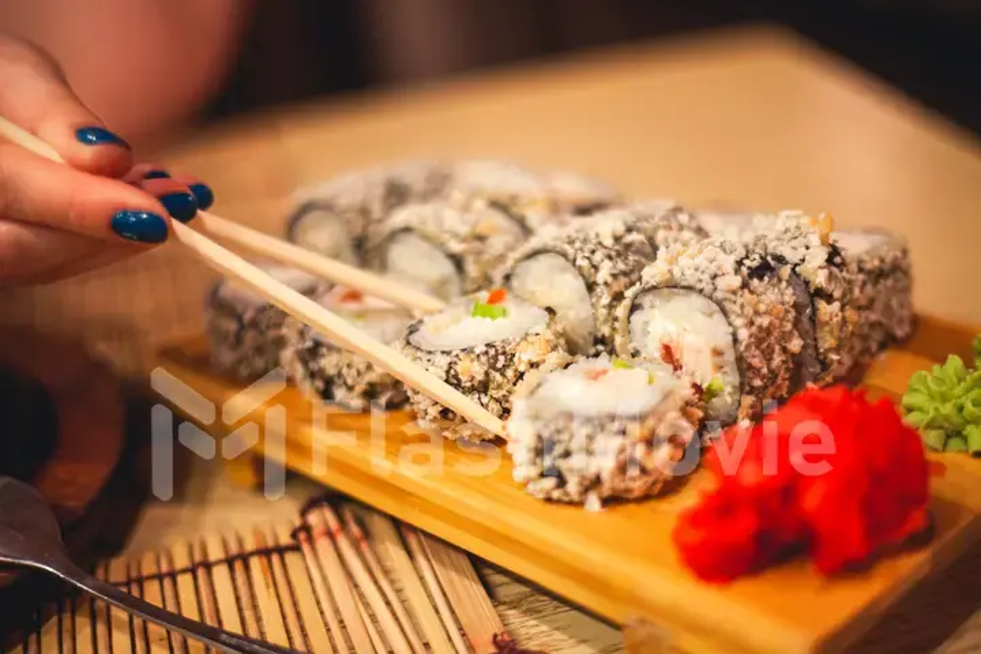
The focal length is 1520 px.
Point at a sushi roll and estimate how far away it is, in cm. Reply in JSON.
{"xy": [589, 270], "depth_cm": 39.0}
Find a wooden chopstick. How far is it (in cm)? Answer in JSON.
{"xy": [320, 266], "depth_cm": 40.4}
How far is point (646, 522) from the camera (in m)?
0.342
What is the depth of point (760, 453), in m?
0.331
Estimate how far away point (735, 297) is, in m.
0.361
